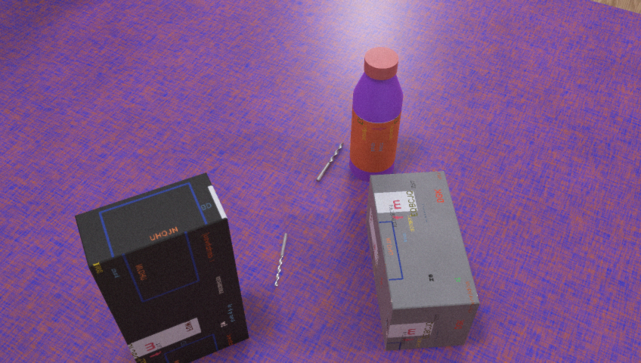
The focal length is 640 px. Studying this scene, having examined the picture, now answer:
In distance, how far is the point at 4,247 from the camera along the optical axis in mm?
605

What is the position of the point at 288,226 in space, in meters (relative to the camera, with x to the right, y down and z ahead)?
(-0.031, 0.044, 0.622)

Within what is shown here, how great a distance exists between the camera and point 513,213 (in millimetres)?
633

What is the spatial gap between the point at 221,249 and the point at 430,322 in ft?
0.590

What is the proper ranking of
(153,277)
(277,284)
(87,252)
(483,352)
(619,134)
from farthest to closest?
1. (619,134)
2. (277,284)
3. (483,352)
4. (153,277)
5. (87,252)

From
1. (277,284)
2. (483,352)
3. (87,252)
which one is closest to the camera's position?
(87,252)

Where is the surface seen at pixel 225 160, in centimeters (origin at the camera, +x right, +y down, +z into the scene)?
(-10.0, -2.2, 67.7)

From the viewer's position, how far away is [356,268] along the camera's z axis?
0.591 meters

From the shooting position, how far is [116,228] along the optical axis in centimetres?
41.0

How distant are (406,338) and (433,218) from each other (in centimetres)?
10.2

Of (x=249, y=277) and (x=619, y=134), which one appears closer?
(x=249, y=277)

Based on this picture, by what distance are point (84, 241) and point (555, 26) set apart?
66.5 centimetres

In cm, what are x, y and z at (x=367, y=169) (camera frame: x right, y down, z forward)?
(4.7, -1.3, 64.4)

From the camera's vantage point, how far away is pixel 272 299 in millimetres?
570

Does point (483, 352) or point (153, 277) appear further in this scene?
point (483, 352)

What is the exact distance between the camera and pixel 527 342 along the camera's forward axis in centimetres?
54.4

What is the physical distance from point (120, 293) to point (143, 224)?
0.167ft

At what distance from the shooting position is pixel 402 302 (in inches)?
19.21

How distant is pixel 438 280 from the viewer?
1.641 feet

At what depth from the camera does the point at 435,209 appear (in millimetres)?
546

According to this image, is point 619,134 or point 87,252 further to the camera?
point 619,134

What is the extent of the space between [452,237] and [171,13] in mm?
516

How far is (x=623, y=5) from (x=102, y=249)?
7.240ft
